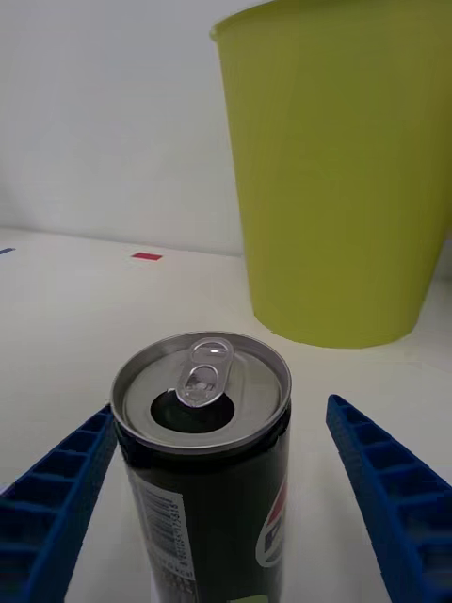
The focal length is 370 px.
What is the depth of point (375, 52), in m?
0.19
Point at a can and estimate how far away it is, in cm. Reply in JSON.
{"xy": [204, 445], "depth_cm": 8.9}
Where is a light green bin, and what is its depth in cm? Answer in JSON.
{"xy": [339, 143], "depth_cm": 22.0}
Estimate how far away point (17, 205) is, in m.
0.65
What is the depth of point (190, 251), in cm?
53.5
